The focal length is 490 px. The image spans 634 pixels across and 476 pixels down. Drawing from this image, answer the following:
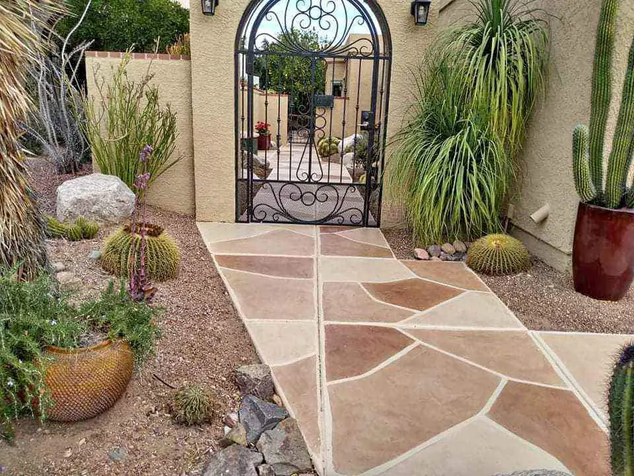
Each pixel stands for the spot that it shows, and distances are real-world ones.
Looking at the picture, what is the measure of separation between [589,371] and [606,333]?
0.66 m

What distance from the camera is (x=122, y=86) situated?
528 centimetres

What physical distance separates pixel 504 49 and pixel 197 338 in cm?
354

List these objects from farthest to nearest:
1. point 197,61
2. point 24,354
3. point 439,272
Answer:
point 197,61 > point 439,272 > point 24,354

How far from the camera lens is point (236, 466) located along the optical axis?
201 centimetres

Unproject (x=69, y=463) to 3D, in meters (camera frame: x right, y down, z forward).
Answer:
(-0.97, 0.88, 1.93)

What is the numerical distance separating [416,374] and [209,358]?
1182 mm

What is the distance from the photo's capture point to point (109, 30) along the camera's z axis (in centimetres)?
904

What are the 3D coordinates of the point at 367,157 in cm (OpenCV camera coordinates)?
(58, -93, 564)

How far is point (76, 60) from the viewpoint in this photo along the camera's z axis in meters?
9.07

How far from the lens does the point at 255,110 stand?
41.7 feet

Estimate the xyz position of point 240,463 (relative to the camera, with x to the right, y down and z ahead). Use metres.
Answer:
(-0.31, 0.93, 2.03)

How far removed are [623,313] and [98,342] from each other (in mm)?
3502

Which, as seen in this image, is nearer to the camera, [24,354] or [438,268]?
[24,354]

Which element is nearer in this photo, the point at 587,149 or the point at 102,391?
the point at 102,391

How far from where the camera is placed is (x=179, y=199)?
5941mm

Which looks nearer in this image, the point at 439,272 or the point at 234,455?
the point at 234,455

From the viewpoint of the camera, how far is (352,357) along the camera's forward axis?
2930 millimetres

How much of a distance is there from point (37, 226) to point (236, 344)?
4.53 feet

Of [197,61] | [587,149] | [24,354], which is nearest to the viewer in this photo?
[24,354]

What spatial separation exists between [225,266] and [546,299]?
104 inches

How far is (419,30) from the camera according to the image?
527 centimetres

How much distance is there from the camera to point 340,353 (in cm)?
297
